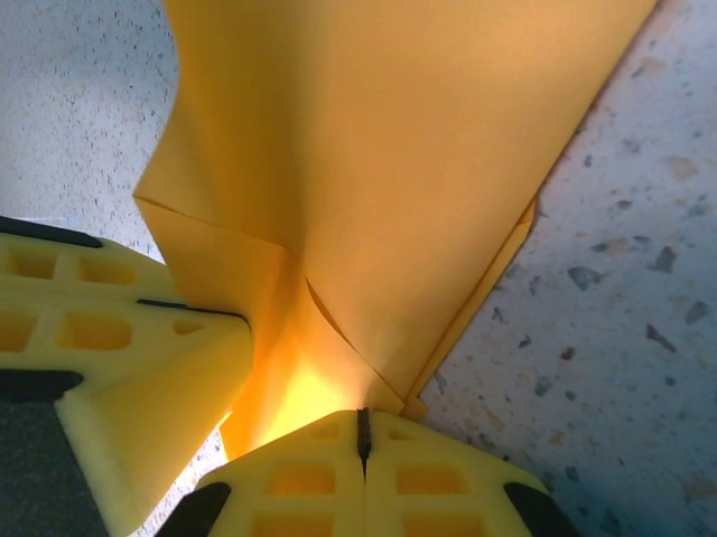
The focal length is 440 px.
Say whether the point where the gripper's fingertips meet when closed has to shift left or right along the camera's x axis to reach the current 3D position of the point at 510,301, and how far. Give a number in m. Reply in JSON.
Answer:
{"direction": "right", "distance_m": 0.023}

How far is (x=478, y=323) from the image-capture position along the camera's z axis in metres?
0.075

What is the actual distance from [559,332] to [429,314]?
2.2cm

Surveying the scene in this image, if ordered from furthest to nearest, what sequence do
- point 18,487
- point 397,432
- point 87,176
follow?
point 87,176 → point 397,432 → point 18,487

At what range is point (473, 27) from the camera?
6.3 cm

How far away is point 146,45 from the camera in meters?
0.161

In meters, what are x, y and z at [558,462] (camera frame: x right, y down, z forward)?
(0.031, 0.030, 0.068)

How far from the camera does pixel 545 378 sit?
0.068 metres

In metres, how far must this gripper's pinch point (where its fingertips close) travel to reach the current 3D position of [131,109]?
0.164

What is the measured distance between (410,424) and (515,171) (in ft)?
0.161

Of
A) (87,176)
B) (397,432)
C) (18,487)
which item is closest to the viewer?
(18,487)

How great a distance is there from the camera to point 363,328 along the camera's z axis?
8.7 cm

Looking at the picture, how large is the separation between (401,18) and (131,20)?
0.150 meters

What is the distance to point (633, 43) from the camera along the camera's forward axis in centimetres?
5.5

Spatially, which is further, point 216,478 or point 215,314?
point 215,314

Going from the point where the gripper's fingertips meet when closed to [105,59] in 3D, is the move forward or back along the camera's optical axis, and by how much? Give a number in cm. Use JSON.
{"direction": "forward", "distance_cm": 10.1}

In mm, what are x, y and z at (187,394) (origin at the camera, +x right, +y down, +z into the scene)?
(-30, 21, 77)

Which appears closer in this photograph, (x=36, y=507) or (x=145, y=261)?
(x=36, y=507)

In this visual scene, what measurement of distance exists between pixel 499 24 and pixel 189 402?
0.078m

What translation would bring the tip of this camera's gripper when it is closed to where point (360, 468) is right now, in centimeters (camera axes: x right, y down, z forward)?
(-0.1, -0.5, -2.6)

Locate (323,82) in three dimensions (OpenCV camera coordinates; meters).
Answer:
(-0.007, -0.034, 0.079)

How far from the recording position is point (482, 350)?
0.075 m

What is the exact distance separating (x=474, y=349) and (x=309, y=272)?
0.037 metres

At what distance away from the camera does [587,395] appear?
64mm

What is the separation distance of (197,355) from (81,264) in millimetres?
32

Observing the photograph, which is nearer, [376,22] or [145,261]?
[376,22]

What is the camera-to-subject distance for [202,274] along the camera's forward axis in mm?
84
